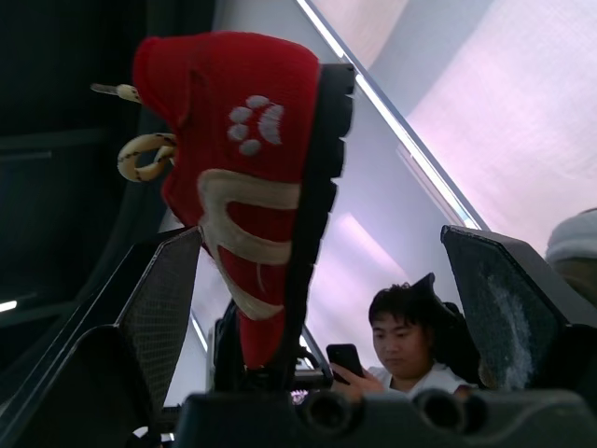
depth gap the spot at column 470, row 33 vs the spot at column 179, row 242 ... 80.8 cm.
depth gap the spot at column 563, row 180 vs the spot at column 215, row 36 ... 71.8 cm.
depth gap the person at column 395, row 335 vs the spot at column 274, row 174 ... 86.7 cm.
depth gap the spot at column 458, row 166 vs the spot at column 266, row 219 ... 91.8 cm.
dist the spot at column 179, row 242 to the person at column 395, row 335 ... 98.8 cm.
